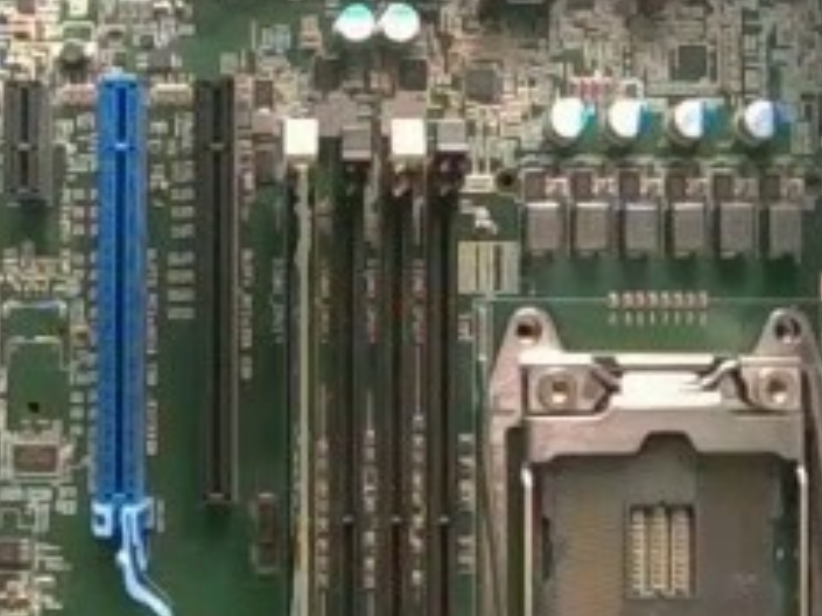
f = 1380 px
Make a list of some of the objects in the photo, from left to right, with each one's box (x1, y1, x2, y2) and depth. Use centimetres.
1. black expansion slot: [0, 80, 52, 206]; 29.6 cm
2. black memory slot: [192, 80, 241, 504]; 29.8 cm

